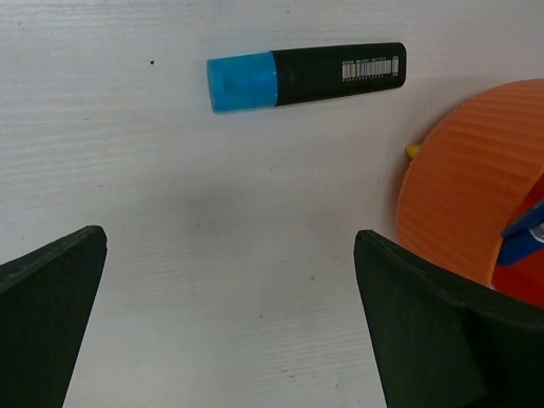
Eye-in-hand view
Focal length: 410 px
From the image, estimate how long the blue-capped highlighter located at (292, 76) really is. [cm] Leave out the unit.
10
Would the blue-capped highlighter located at (292, 76) go between two walls 5 cm apart? (Y/N)
Y.
Is the round orange tub or the blue-capped highlighter located at (292, 76) the nearer one?
round orange tub
Please compute the straight-line distance between the blue-capped highlighter located at (292, 76) and the round orange tub located at (489, 161). [cm] Leave out the unit.
9
